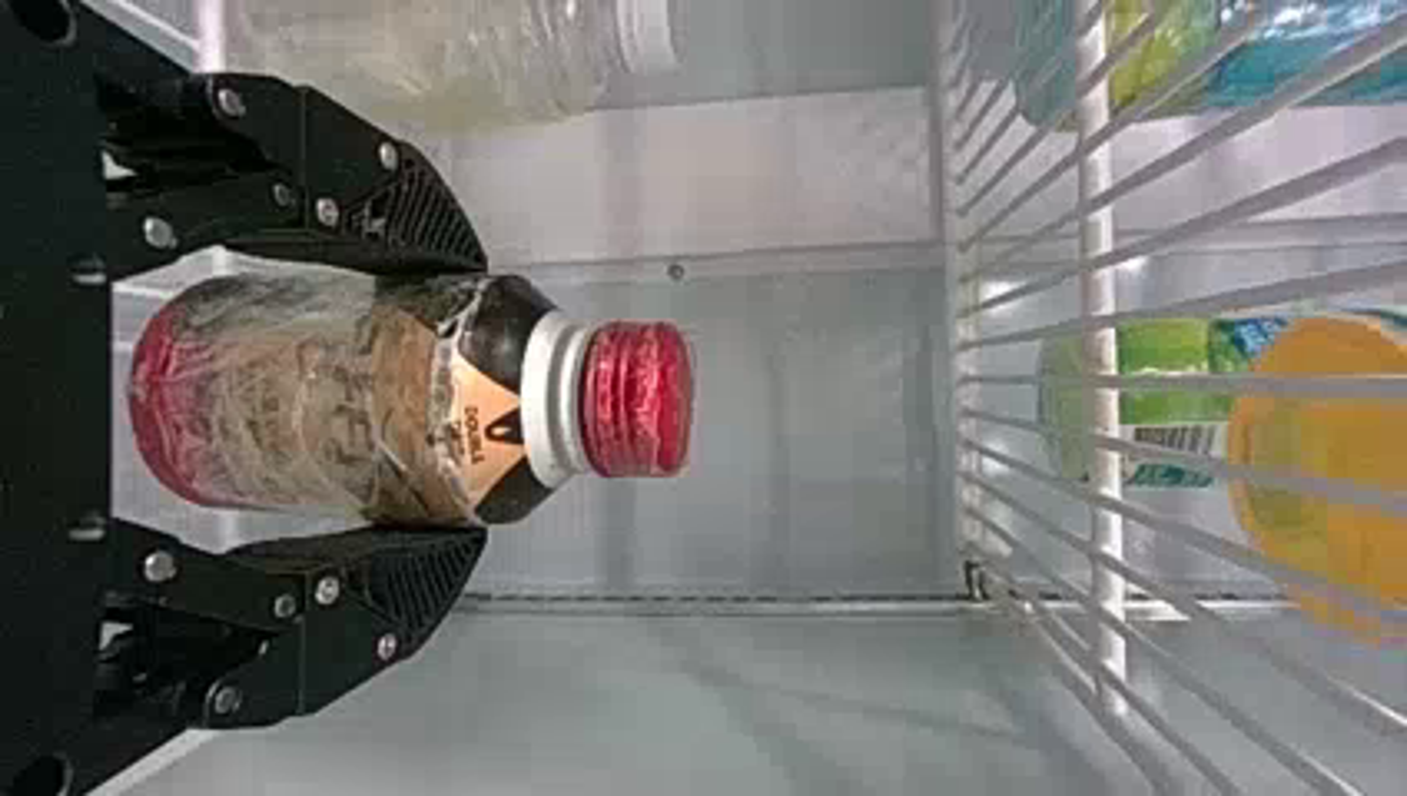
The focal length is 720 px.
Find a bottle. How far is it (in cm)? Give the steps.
Location: (350, 396)
Opposite edges: (131, 401), (691, 401)
Apparent span = 691 - 131 = 560 px
Physical span ~ 13.6 cm
Distance from the camera = focal length * physical span / apparent span = 720 * 13.6 / 560 = 17.5 cm
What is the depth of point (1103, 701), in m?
0.225
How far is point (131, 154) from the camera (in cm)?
11.5
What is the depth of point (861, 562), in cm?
40.0
